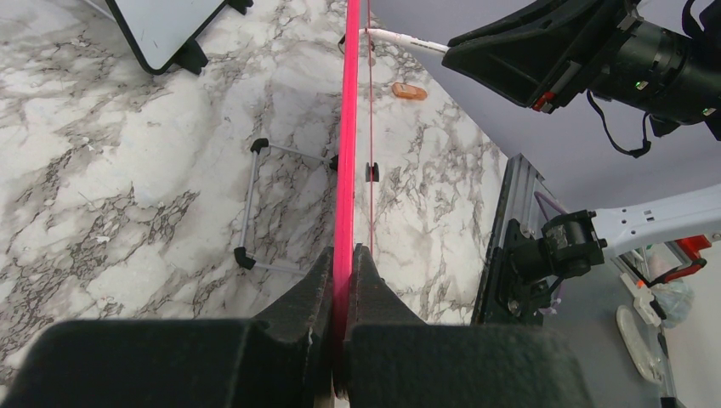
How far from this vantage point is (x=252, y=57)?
0.482m

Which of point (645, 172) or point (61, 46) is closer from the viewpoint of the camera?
point (61, 46)

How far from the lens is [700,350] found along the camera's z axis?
2.873ft

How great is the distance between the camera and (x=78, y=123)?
12.73 inches

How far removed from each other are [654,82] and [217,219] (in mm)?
388

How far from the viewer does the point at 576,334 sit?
66.2 cm

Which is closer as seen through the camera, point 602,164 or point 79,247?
point 79,247

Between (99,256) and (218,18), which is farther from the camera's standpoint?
(218,18)

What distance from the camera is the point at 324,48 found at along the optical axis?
58.1cm

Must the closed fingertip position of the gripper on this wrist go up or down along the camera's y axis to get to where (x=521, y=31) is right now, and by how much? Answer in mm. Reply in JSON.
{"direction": "up", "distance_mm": 152}

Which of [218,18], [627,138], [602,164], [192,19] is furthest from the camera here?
[602,164]

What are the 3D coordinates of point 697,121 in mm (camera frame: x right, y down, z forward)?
(265, -70, 289)

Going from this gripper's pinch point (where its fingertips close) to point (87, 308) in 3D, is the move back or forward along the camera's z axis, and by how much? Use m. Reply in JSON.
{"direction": "forward", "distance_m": 0.126}

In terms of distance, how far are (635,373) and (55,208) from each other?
0.971 metres

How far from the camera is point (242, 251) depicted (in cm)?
36.1

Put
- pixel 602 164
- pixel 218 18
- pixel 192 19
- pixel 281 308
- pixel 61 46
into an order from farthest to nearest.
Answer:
pixel 602 164
pixel 218 18
pixel 192 19
pixel 61 46
pixel 281 308

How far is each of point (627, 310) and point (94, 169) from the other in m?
0.987

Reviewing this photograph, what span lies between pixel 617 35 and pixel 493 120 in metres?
0.575

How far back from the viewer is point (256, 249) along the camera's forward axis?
37.4cm

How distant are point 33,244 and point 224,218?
145 mm

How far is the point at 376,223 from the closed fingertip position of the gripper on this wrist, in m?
0.342

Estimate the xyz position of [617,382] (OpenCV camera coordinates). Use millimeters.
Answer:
(473, 324, 679)

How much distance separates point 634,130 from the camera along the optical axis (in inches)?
28.06

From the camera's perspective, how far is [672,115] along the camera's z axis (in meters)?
0.292

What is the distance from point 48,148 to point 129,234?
95 mm

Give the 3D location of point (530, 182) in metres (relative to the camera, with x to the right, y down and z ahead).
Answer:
(0.362, -0.057, 0.800)

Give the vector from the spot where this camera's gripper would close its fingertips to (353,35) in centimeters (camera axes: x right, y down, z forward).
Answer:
(0.2, -9.5, 1.3)
